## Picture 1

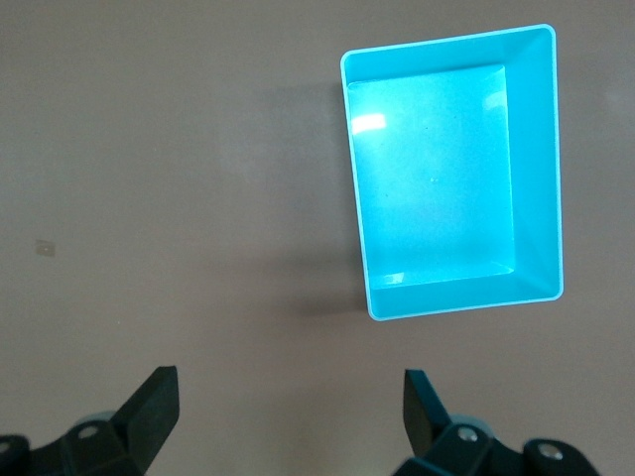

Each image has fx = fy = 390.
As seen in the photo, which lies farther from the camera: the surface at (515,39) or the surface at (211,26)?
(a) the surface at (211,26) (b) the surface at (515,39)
a
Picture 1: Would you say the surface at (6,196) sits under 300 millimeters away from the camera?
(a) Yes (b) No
b
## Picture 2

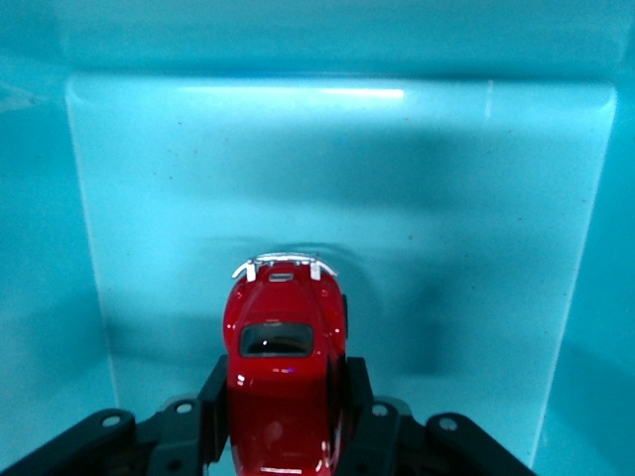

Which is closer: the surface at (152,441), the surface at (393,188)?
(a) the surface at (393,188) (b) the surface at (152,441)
b
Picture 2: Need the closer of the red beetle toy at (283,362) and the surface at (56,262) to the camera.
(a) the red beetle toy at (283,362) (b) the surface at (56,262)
a
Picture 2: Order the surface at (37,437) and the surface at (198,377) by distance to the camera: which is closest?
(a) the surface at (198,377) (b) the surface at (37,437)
b
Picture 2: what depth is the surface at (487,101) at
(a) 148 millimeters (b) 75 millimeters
a
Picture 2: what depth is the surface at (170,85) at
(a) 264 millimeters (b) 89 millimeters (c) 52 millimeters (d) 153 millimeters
d
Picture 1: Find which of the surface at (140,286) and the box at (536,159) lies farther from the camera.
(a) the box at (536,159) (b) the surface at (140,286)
b
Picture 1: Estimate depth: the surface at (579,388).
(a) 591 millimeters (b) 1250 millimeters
a
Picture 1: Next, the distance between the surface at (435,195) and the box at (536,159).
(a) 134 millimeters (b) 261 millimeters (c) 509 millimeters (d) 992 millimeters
a
